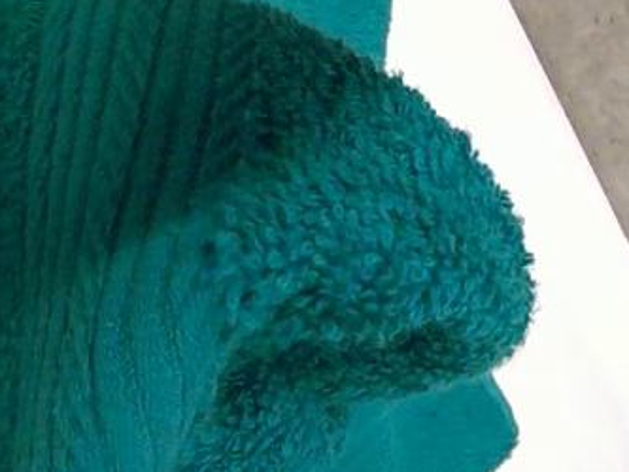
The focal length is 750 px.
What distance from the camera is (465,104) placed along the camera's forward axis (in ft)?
1.535

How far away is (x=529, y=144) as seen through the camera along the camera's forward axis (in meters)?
0.548

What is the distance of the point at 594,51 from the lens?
654 mm

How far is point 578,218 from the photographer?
1.858 feet

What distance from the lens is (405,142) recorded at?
10.6cm

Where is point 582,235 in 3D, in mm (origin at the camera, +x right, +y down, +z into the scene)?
(192, -1, 556)

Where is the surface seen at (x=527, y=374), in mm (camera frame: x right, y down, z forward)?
(104, 68, 381)

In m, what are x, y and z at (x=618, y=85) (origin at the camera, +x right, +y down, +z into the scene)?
(0.256, -0.128, 0.647)

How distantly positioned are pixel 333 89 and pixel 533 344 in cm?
32.0

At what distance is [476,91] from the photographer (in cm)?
49.8

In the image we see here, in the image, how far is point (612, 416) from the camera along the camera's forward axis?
45.0cm

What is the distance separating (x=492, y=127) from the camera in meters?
0.491

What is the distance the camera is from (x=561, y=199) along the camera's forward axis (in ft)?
1.809
